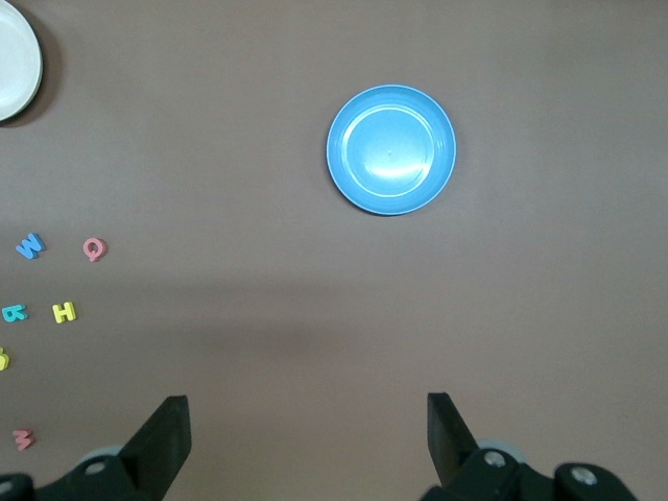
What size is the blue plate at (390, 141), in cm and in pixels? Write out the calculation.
True span ≈ 19.6 cm
Opposite edges: (391, 85), (391, 214)
Span in pixels = 214 - 85 = 129 px
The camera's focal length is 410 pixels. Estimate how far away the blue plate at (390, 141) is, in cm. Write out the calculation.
Depth = focal length × true span / span in pixels = 410 × 19.6 / 129 = 62.3 cm
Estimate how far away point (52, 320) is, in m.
0.677
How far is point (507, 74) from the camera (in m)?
0.623
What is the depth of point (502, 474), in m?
0.097
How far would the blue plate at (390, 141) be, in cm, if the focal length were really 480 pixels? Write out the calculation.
Depth = focal length × true span / span in pixels = 480 × 19.6 / 129 = 72.9 cm
